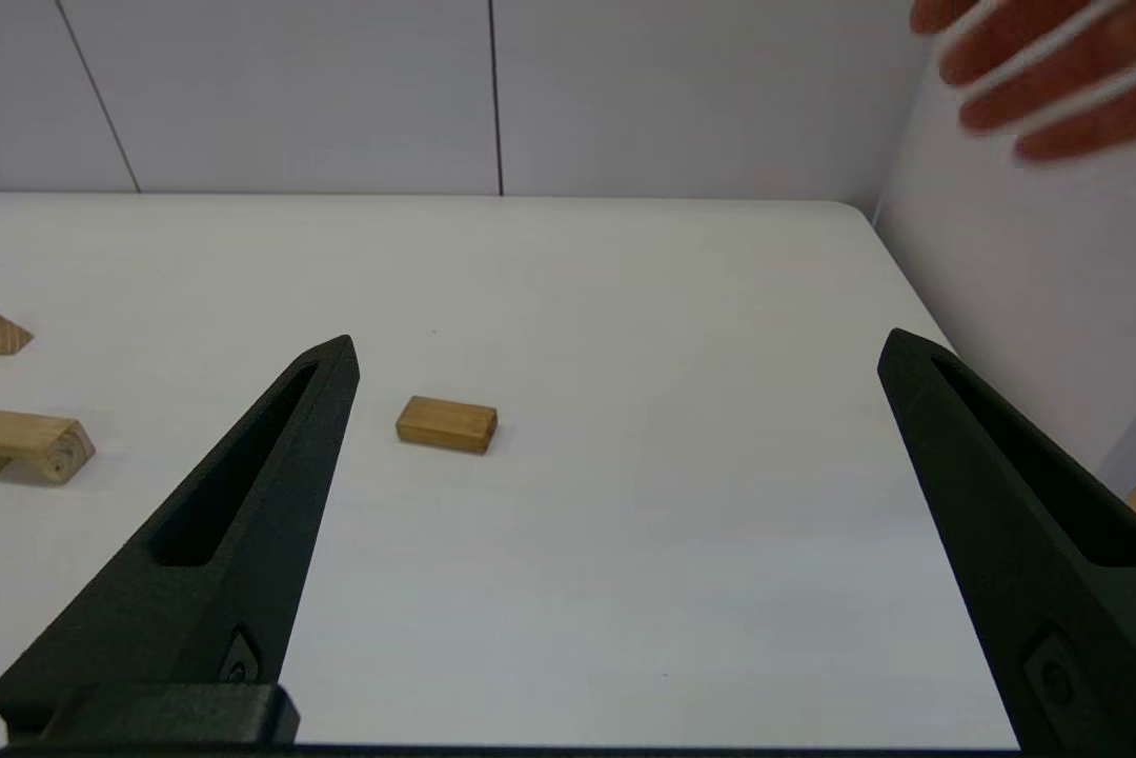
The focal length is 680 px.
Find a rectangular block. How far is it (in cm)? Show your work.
Location: (438, 422)
Edge pixels: (400, 416), (493, 431)
Apparent size = sqrt((493 - 400)^2 + (431 - 416)^2) = 94 px
True size: about 5.9 cm
Distance = focal length * true size / apparent size = 680 * 5.9 / 94 = 42.7 cm
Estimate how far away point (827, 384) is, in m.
0.454
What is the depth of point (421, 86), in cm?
63.5
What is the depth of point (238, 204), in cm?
69.7
